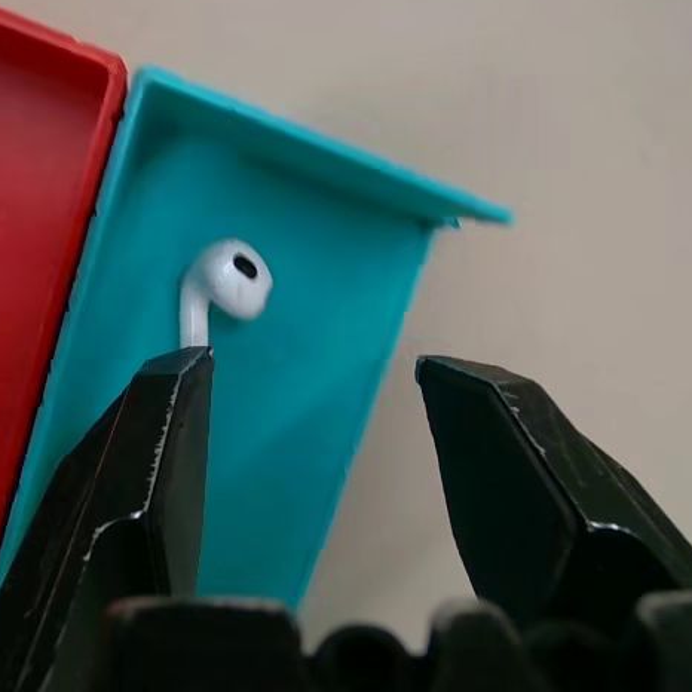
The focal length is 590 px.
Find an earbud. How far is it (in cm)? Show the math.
Position in the image: (219, 284)
Opposite edges: (179, 311), (264, 264)
Span in pixels = sqrt((264 - 179)^2 + (311 - 264)^2) = 97 px
Actual span ≈ 2.1 cm
Depth = focal length * actual span / span in pixels = 590 * 2.1 / 97 = 12.8 cm
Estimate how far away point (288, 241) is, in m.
0.130
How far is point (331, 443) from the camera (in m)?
0.138
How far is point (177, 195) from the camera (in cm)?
12.2
